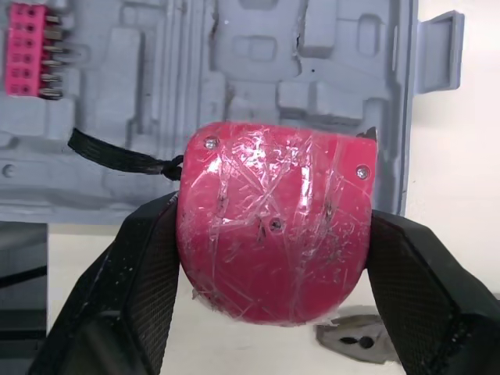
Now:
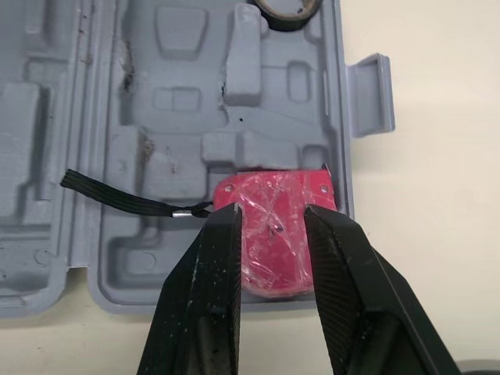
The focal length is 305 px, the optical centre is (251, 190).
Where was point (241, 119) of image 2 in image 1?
[313, 70]
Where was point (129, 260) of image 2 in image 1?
hidden
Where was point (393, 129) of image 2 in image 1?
[457, 87]
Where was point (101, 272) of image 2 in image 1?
hidden
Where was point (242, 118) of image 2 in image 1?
[314, 69]
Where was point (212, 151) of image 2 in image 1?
[288, 98]
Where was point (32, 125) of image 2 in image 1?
[136, 67]
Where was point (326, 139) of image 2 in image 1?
[389, 92]
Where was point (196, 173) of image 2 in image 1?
[271, 118]
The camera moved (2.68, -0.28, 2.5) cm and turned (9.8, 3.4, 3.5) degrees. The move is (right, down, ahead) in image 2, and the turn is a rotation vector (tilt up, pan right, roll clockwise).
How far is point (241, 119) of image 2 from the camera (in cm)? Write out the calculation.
In image 1: (313, 70)
Lens distortion: small
Without the rotation = (313, 70) rotated by (-9.8, -3.4, -3.5) degrees = (286, 125)
Parallax in x = 286 − 241 = 45 px
Pixels from centre = 286 − 251 = 35 px
Depth = (focal length × move right − pixels from centre × move ahead) ÷ parallax = (305 × 2.68 − 35 × 2.5) ÷ 45 = (817.4 − 87.5) ÷ 45 = 729.9 ÷ 45 = 16.2 cm
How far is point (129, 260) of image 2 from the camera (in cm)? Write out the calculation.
In image 1: hidden, so can't triangulate
Depth ≈ 14.5 cm
